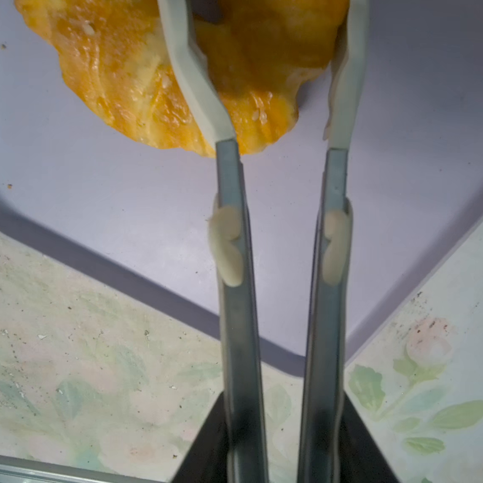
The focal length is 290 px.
Input: If this photo were rotated 180 degrees, which side would the tray seen at [475, 92] be on, left or right?
Output: left
Input: Counting pixel columns from the left edge, does the tray seen at [475, 92] come before the middle column?
Output: no
